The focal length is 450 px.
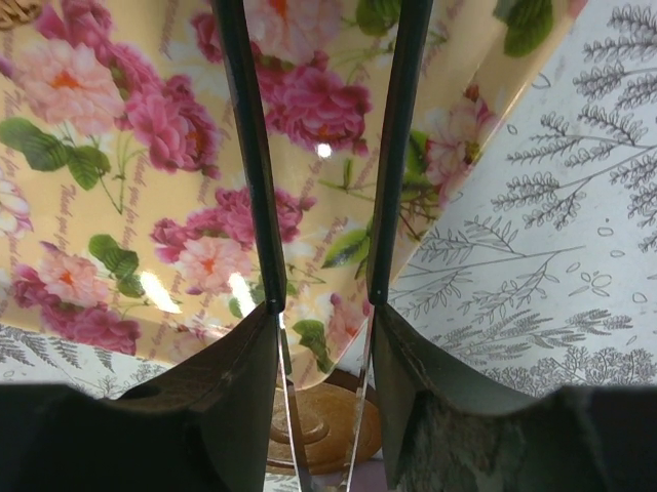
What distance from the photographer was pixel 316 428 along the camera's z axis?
0.27m

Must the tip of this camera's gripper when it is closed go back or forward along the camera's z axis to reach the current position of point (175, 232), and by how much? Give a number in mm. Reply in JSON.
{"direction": "forward", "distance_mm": 28}

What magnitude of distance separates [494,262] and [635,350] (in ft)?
0.35

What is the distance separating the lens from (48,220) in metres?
0.17

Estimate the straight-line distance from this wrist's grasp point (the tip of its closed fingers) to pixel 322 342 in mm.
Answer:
72

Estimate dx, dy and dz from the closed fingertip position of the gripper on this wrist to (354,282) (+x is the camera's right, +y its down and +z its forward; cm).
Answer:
(1.3, -0.4, 4.5)

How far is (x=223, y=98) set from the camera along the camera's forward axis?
0.469 ft

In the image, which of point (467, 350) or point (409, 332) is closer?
point (409, 332)

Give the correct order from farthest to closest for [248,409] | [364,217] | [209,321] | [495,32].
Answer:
[209,321] > [364,217] > [495,32] > [248,409]

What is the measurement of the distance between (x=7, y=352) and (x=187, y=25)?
0.677 feet

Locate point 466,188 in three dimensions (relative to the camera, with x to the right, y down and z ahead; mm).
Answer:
(53, -22, 170)

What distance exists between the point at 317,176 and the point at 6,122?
10.7 centimetres

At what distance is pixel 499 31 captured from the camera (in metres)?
0.13

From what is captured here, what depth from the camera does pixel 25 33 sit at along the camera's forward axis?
13.1 cm

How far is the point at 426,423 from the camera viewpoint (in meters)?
0.06

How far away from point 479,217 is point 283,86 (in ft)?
0.30

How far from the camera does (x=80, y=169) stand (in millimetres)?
160

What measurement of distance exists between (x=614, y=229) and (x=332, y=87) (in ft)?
0.43

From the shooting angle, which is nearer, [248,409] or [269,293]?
[248,409]

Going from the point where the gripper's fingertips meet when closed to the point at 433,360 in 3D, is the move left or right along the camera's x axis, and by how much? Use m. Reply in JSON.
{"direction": "right", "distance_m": 0.022}

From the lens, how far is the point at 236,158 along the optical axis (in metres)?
0.16

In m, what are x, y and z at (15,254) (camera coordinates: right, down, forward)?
(-0.133, 0.004, 0.187)

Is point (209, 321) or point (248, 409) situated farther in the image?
point (209, 321)

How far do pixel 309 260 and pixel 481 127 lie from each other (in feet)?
0.28

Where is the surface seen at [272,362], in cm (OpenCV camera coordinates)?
(-1.5, 3.2, 12.0)

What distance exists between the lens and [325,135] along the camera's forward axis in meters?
0.15

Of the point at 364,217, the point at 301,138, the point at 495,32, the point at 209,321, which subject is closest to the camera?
the point at 495,32
